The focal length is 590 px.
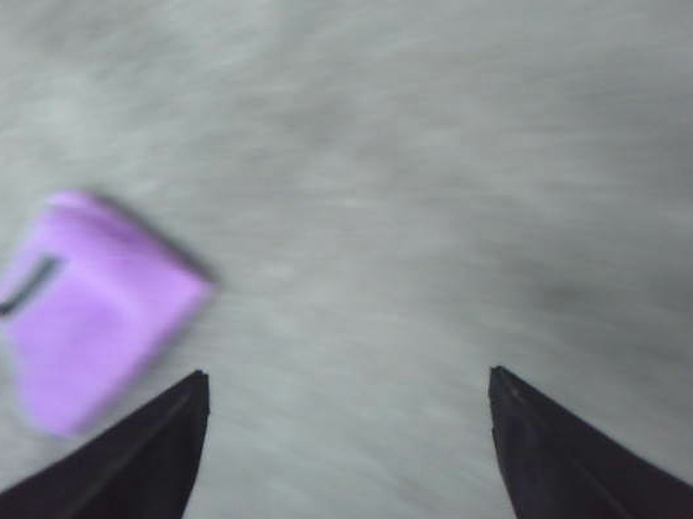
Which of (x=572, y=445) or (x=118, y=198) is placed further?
(x=118, y=198)

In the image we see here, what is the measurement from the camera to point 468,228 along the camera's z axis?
310mm

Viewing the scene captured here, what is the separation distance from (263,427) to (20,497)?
24.3 centimetres

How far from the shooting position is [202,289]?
0.340 m

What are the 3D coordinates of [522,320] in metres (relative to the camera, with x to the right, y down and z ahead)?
(0.086, 0.030, 0.288)

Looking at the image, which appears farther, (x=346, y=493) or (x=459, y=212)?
(x=459, y=212)

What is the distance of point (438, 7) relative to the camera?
357 millimetres

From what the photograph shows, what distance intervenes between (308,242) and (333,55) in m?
0.126

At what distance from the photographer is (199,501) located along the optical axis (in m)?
0.313

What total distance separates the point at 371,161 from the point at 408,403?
0.452ft

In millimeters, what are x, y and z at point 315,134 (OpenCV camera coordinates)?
(-19, -77, 358)

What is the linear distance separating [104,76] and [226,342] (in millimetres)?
234

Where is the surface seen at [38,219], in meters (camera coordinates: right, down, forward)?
(-0.215, -0.028, 0.412)

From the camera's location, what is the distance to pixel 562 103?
314 millimetres

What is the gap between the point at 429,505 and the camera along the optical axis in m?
0.277

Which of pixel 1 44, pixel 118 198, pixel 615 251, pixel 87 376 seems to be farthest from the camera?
pixel 1 44

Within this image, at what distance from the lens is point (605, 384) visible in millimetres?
268

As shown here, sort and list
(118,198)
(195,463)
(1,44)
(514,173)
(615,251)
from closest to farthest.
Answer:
1. (195,463)
2. (615,251)
3. (514,173)
4. (118,198)
5. (1,44)

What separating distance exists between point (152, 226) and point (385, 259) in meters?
0.159

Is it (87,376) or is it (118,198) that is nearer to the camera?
(87,376)

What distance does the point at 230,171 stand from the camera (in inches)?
14.60

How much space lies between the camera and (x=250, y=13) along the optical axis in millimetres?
406

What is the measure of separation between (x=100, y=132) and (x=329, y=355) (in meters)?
0.241
